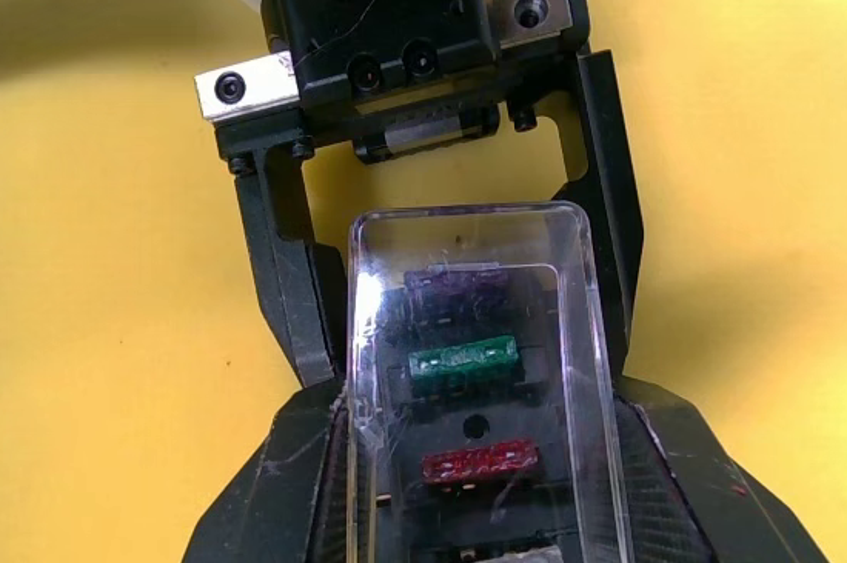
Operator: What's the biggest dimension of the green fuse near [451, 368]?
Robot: 1.7 cm
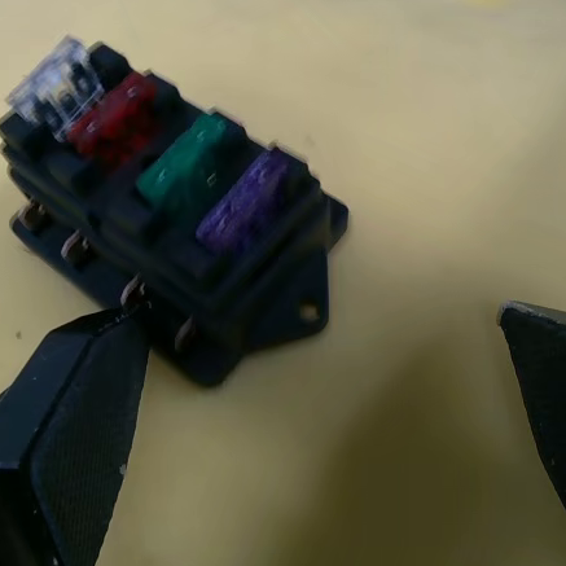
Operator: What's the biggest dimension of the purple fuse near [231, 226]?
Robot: 2.2 cm
